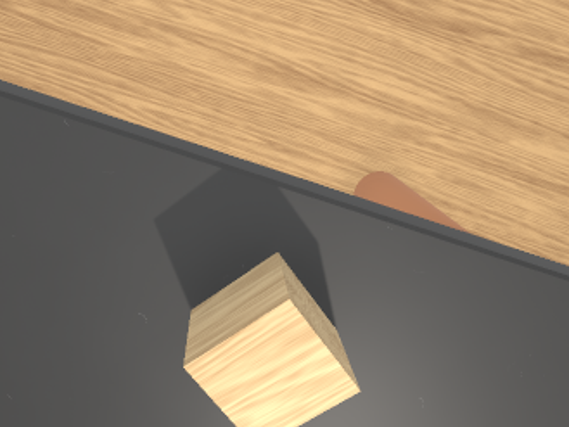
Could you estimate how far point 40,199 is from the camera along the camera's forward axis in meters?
0.232

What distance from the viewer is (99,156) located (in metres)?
0.230

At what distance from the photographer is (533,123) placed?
1071mm

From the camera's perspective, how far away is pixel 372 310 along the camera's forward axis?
0.264 meters

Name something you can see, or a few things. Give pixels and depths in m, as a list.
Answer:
- cube (267, 353): 0.208 m

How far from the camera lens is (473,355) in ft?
0.909

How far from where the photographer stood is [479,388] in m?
0.283

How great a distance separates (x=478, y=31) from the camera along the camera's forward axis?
1016 mm
